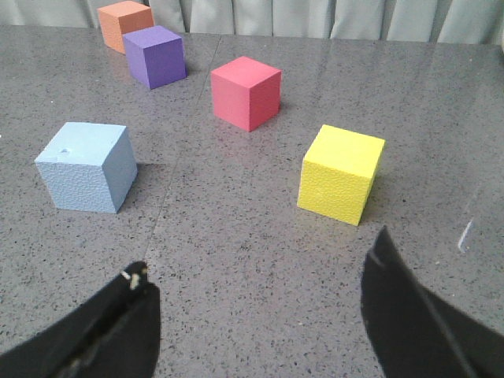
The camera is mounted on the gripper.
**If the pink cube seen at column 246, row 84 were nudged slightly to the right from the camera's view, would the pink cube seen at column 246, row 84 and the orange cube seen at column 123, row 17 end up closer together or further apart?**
further apart

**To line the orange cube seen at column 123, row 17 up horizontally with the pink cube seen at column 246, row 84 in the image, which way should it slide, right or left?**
right

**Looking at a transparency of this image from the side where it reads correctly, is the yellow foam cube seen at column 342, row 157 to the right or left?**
right

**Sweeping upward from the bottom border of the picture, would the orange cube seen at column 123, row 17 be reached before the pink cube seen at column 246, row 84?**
no

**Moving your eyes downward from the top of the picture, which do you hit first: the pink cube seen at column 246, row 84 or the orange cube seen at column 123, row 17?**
the orange cube

